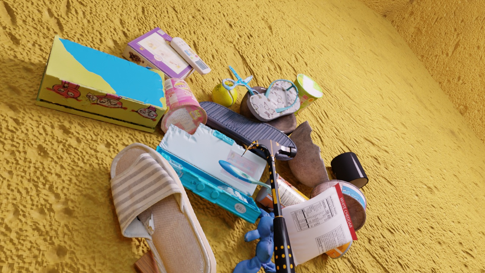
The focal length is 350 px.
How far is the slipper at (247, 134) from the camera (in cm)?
81.9
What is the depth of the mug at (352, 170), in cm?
100.5
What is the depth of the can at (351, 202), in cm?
80.5
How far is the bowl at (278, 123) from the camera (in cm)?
93.2
